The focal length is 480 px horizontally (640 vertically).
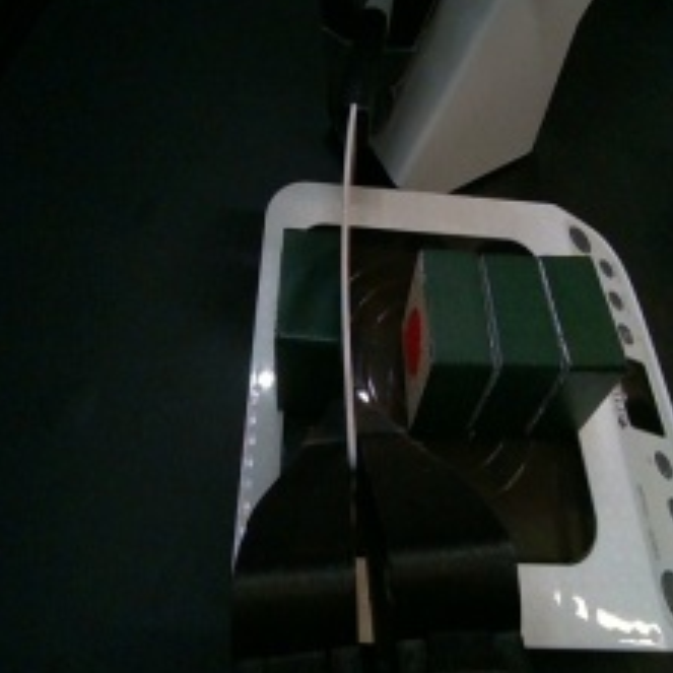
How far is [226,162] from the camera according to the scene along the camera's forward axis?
0.271m

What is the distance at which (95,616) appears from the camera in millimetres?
167

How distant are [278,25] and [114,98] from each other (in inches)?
4.61

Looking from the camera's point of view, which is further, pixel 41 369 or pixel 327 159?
pixel 327 159

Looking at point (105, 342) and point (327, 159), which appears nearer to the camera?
point (105, 342)

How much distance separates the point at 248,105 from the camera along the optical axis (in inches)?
11.57

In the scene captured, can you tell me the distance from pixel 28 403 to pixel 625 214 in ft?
1.047

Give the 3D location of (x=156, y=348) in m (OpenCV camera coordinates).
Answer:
(-0.081, 0.004, 0.216)

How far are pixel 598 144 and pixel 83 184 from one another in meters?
0.309

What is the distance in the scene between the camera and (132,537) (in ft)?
0.590

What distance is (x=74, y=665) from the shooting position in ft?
0.526

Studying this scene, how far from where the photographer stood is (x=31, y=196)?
249 millimetres

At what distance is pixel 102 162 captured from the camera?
0.864 feet

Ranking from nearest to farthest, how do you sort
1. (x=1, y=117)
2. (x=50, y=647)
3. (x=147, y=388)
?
(x=50, y=647), (x=147, y=388), (x=1, y=117)

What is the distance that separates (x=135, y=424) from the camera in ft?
0.654

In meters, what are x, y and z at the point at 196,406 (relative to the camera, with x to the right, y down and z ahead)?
(-0.060, 0.023, 0.205)

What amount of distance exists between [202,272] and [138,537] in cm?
9.9
